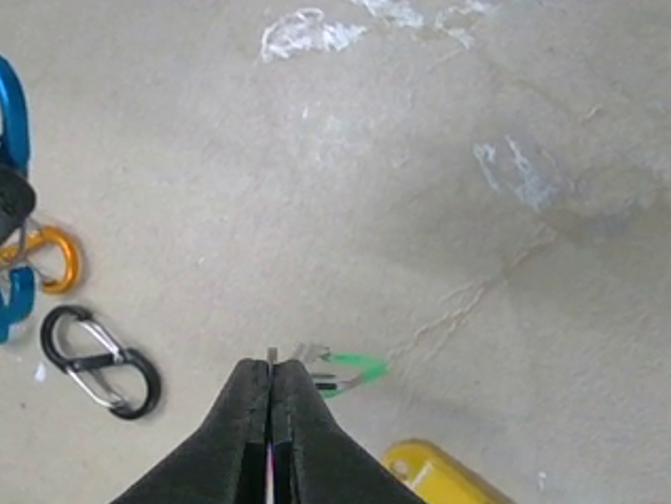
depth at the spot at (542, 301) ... 23 centimeters
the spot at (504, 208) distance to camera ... 23 centimeters
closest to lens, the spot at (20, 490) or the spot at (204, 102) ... the spot at (204, 102)
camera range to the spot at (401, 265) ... 24 centimeters
